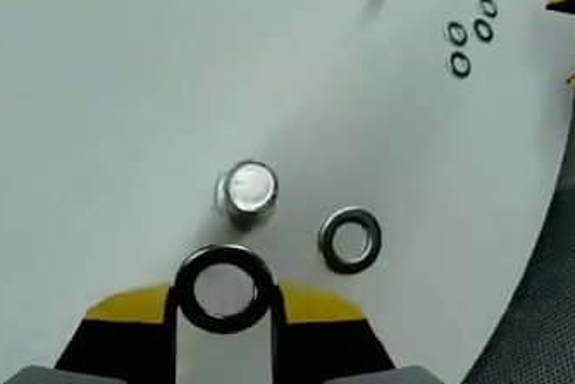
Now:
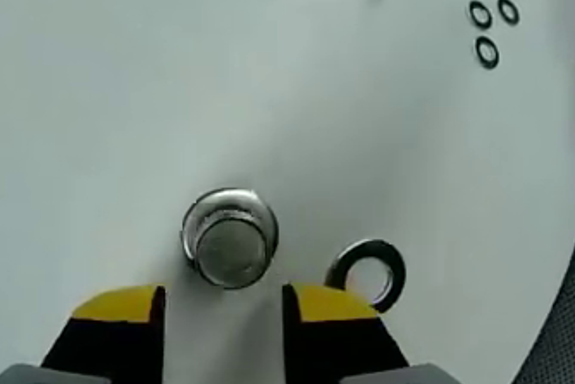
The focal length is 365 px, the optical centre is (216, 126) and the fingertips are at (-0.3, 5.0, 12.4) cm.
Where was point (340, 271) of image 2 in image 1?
[327, 234]
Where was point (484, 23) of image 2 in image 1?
[460, 40]
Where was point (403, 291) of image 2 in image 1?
[380, 255]
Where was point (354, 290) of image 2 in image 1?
[339, 253]
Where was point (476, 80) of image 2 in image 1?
[448, 88]
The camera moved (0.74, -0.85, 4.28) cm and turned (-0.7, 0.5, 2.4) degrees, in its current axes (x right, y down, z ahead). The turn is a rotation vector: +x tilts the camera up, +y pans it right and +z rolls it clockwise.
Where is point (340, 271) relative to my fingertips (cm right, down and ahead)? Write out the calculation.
Match in image 1: (327, 234)
Lens distortion: too large to triangulate
Estimated depth ≈ 14.1 cm
Right of the camera ≈ 5.3 cm
Down from the camera ≈ 6.2 cm
Offset = (right, down, depth) - fingertips = (5.3, 6.2, 14.1) - (-0.3, 5.0, 12.4) = (5.6, 1.2, 1.7) cm
Would the fingertips close on that exact spot? no
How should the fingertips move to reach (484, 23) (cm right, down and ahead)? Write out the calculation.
Match in image 1: (460, 40)
Lens distortion: too large to triangulate
Estimated depth ≈ 16.6 cm
Right of the camera ≈ 15.8 cm
Down from the camera ≈ -6.1 cm
Offset = (right, down, depth) - fingertips = (15.8, -6.1, 16.6) - (-0.3, 5.0, 12.4) = (16.1, -11.1, 4.2) cm
Would the fingertips close on that exact spot? no
